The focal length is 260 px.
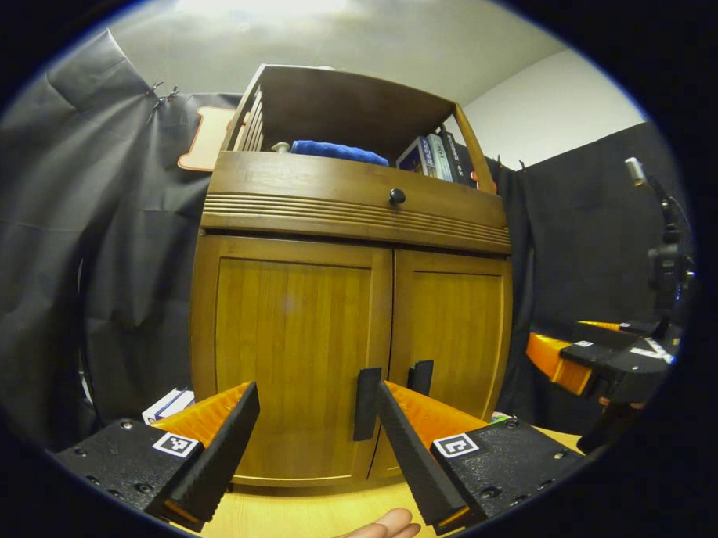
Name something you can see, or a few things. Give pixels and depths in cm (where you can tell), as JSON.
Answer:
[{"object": "shoe cabinet", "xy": [352, 335], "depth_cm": 32.1}, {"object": "blue cloth", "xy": [337, 150], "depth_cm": 37.9}, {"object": "small box", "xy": [168, 404], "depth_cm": 27.3}, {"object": "round knob", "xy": [397, 195], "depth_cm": 34.7}, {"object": "pale wooden table", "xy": [290, 519]}]

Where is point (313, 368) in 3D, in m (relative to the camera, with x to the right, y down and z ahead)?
(-0.055, 0.148, 0.298)

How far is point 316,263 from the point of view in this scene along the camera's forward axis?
319 mm

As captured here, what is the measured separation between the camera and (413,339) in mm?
347

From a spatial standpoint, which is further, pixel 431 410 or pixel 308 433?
pixel 308 433

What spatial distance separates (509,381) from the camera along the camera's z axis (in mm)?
655

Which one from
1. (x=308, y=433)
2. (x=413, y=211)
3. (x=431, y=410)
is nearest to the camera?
(x=431, y=410)

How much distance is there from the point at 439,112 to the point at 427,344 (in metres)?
0.71

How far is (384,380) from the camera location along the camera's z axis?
32.4cm

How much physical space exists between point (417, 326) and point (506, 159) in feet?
4.50

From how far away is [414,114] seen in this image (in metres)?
0.61

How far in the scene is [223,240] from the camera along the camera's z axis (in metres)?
0.28

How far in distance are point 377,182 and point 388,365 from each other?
1.014 feet

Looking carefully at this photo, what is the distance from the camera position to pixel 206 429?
7.2 cm

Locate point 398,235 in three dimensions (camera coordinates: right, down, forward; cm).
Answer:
(5.7, -5.4, 35.3)

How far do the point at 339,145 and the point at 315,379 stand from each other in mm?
424

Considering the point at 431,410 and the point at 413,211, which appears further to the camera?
the point at 413,211

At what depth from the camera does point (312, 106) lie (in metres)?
0.57
